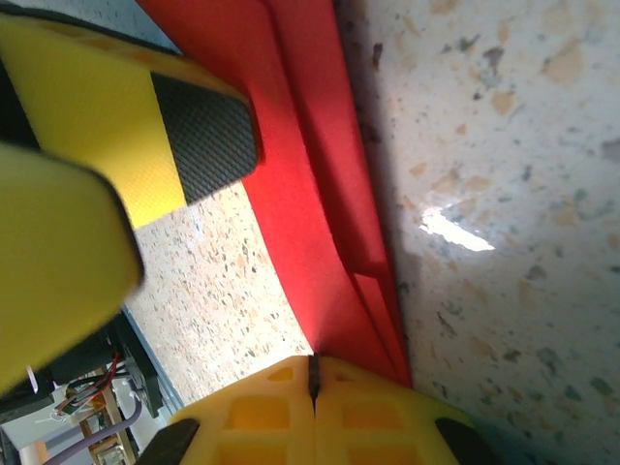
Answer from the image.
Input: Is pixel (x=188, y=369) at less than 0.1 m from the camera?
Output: Nope.
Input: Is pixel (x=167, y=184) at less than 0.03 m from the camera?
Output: Nope.
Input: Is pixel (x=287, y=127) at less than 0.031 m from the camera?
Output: Nope.
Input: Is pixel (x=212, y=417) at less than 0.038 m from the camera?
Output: Nope.
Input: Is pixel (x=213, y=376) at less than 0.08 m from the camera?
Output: Nope.
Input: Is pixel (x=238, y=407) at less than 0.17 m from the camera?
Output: Yep.
